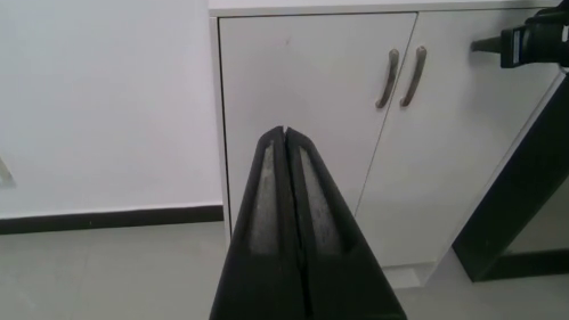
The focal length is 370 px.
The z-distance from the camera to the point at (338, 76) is 18.9 in.
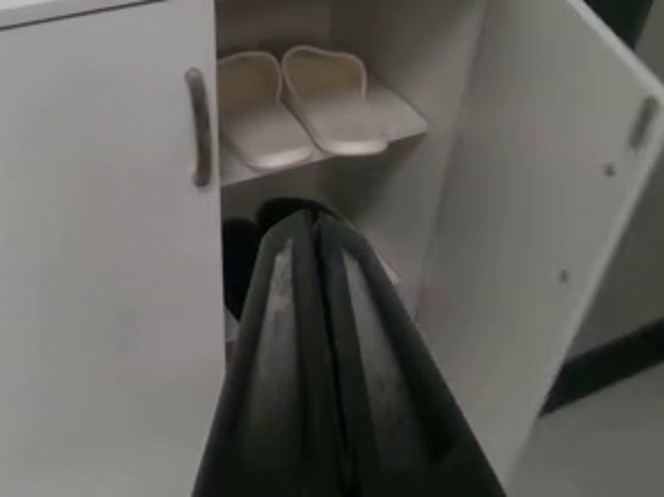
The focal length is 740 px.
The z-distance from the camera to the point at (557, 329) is 23.6 in.
